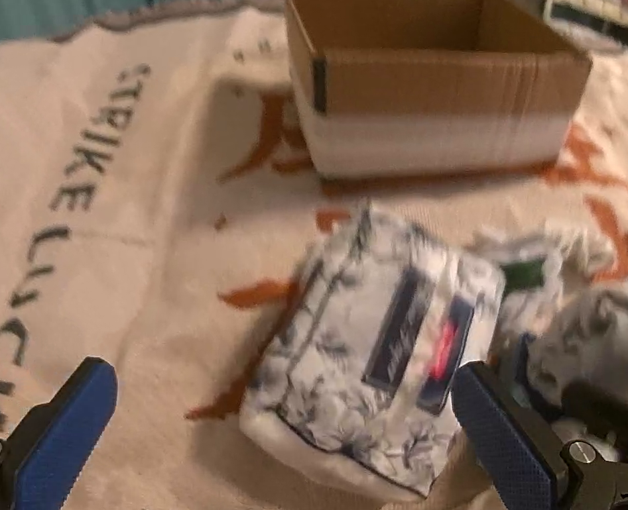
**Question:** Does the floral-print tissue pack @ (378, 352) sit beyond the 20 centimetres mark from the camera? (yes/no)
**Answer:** No

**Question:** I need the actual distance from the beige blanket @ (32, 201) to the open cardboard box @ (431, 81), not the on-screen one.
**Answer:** Around 33.1 centimetres, point to point.

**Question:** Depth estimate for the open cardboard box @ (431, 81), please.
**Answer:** Somewhere near 22.1 centimetres.

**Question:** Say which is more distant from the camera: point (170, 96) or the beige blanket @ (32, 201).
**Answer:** It would be point (170, 96).

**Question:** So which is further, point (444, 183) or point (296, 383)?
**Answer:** My answer is point (444, 183).

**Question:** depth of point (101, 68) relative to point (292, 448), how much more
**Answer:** About 28.0 centimetres.

